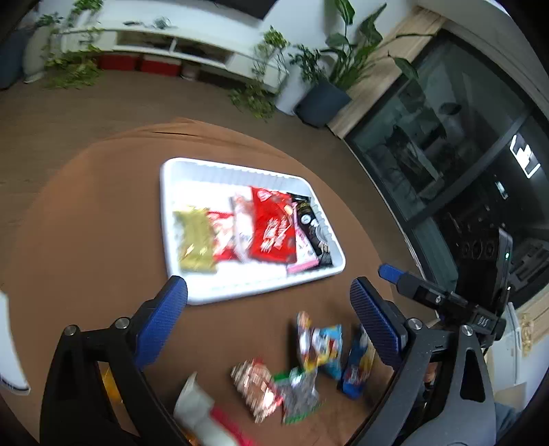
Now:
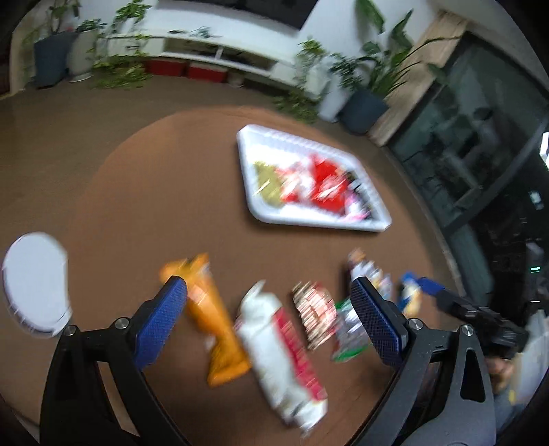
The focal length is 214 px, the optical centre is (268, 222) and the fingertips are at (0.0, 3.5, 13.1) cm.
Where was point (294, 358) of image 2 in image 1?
[238, 438]
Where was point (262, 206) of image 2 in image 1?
[188, 276]
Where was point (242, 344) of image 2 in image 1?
[185, 430]
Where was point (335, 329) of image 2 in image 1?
[282, 399]
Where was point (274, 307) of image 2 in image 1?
[209, 403]
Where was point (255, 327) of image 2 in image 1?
[194, 420]
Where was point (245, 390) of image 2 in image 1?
out of view
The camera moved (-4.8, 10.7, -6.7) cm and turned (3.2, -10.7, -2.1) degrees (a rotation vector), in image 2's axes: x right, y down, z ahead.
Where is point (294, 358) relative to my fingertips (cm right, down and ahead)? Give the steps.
In image 1: (238, 438)
Lens distortion: too large to triangulate
Estimated depth ≈ 20.9 cm
Right of the camera ≈ 3.0 cm
Down from the camera ≈ 15.7 cm
Offset = (right, down, depth) - fingertips = (3.0, 15.7, 20.9) - (0.0, 3.5, 13.1) = (3.0, 12.2, 7.8) cm
Would closing now pinch that exact spot? no
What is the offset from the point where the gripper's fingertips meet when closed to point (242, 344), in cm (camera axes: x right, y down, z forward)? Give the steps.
In image 1: (185, 430)
Lens distortion: too large to triangulate
Estimated depth ≈ 21.3 cm
Right of the camera ≈ -3.0 cm
Down from the camera ≈ 14.0 cm
Offset = (right, down, depth) - fingertips = (-3.0, 14.0, 21.3) - (0.0, 3.5, 13.1) = (-3.0, 10.5, 8.2) cm
Would closing now pinch that exact spot? no
